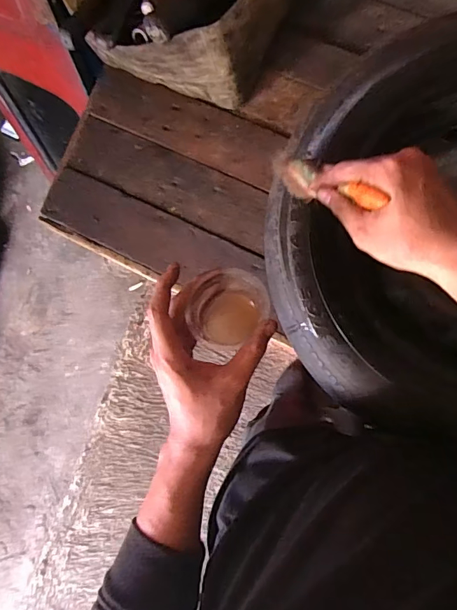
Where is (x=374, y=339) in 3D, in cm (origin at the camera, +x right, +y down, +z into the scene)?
(17.8, 4.2, 54.6)

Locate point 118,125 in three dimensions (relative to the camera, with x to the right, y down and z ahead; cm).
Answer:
(-18.7, -30.5, 76.1)

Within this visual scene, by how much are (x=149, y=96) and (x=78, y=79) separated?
0.521ft

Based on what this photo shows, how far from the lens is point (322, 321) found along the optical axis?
513 millimetres

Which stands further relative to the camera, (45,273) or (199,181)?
(45,273)

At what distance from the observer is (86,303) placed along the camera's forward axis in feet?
5.027

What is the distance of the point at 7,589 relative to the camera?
1471mm

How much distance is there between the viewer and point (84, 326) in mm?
1535

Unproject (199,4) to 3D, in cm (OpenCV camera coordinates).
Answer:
(-3.7, -38.3, 57.1)

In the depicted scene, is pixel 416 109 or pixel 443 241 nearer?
pixel 443 241

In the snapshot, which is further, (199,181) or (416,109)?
(199,181)

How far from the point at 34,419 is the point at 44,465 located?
0.508 ft

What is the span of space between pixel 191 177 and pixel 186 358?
1.494 ft

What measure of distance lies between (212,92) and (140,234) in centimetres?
24.4

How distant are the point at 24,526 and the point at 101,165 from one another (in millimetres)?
1290

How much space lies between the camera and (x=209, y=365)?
0.370 meters

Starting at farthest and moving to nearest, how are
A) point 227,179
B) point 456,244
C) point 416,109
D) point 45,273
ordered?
point 45,273
point 227,179
point 416,109
point 456,244

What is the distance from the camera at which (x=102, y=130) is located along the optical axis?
76.2 cm

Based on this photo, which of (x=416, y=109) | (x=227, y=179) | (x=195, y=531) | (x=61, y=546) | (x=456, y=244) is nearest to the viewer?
(x=456, y=244)

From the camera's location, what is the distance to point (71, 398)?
1494 mm

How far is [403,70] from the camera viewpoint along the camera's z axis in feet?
1.742

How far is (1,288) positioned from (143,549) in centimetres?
140.6

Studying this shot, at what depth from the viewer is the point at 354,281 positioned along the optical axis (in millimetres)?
554
